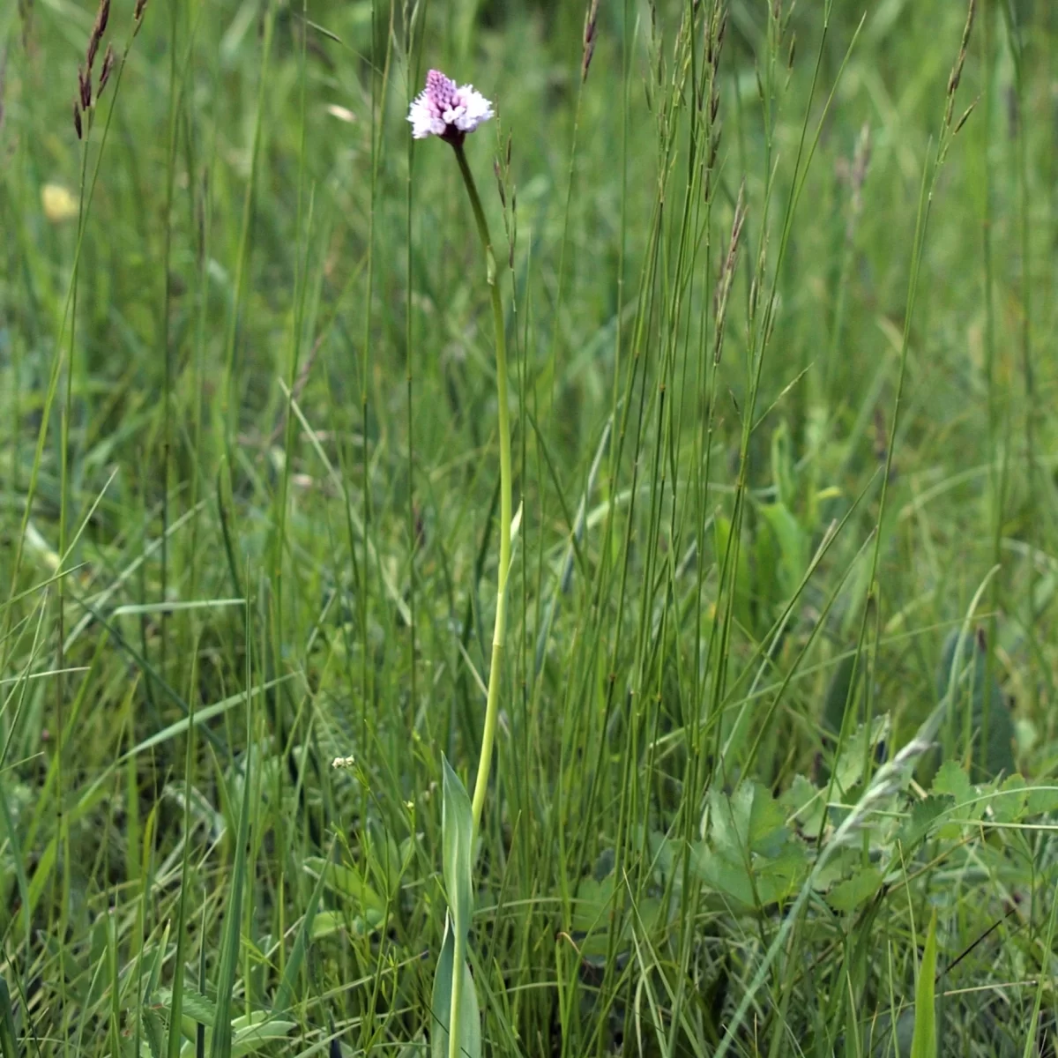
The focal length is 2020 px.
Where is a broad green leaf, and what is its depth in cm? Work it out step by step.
Pixel: (456, 851)
Edges: (443, 757), (460, 946)
Size in the image = √((460 − 443)² + (946 − 757)²) = 190 px
True size ≈ 6.6 cm
Distance from the camera = focal length × true size ÷ size in the image = 2020 × 6.6 ÷ 190 = 70.2 cm
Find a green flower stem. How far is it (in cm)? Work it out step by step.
Pixel: (503, 493)
Edges: (453, 994), (459, 144)
Size in the image = √((459 − 453)² + (994 − 144)²) = 850 px
True size ≈ 30.2 cm
Distance from the camera = focal length × true size ÷ size in the image = 2020 × 30.2 ÷ 850 = 71.8 cm
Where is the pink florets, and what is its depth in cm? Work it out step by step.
Pixel: (446, 109)
Edges: (408, 111), (491, 107)
Size in the image = √((491 − 408)² + (111 − 107)²) = 83 px
True size ≈ 2.9 cm
Distance from the camera = focal length × true size ÷ size in the image = 2020 × 2.9 ÷ 83 = 70.6 cm
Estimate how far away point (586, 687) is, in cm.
81.9
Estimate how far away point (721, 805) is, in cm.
77.9
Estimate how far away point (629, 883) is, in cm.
78.0
